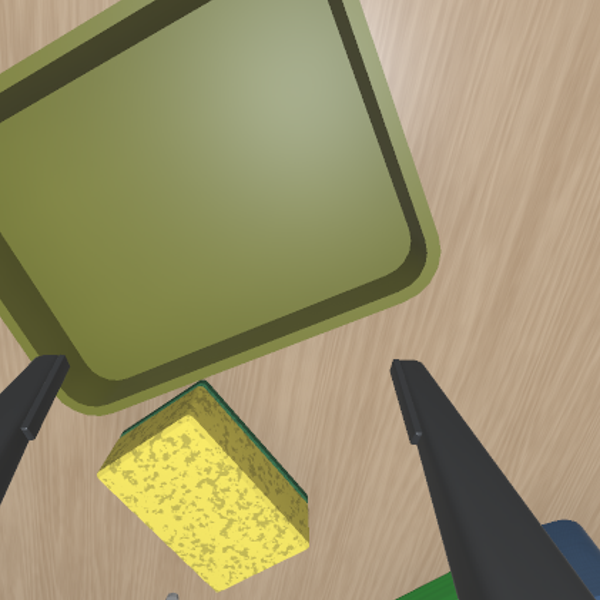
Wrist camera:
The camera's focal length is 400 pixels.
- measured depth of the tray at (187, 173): 18.4 centimeters
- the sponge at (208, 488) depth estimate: 20.6 centimeters
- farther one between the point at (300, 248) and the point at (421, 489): The point at (421, 489)
